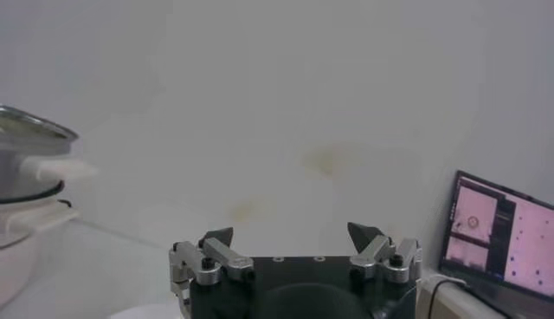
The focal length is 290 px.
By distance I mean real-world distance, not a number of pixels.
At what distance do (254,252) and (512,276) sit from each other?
25.67 inches

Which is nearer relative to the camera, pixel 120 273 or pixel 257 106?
pixel 120 273

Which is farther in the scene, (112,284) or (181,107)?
(181,107)

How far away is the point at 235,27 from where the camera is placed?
646 millimetres

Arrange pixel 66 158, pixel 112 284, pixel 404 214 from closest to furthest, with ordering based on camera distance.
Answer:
1. pixel 66 158
2. pixel 112 284
3. pixel 404 214

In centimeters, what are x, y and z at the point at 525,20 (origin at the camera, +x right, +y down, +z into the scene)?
(62.6, -36.7, 72.1)

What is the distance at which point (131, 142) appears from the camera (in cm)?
64.7

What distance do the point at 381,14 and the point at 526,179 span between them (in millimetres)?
582

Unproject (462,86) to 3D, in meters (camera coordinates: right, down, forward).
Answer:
(0.464, -0.198, 0.714)

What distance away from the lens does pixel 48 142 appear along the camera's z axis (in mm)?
322

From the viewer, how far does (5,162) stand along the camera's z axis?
0.931ft

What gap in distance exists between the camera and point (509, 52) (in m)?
0.724

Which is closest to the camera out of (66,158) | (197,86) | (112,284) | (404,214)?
(66,158)

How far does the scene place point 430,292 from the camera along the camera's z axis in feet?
1.752

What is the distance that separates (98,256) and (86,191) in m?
0.176

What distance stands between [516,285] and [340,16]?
790mm

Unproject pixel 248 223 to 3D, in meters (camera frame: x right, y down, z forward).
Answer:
(-0.072, 0.139, 0.679)

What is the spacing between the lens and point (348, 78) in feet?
2.222

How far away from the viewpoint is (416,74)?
696mm

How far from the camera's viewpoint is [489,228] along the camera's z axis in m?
0.717

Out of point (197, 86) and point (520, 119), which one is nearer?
point (197, 86)

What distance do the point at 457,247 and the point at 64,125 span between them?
965mm

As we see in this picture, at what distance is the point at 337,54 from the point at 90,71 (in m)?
0.567
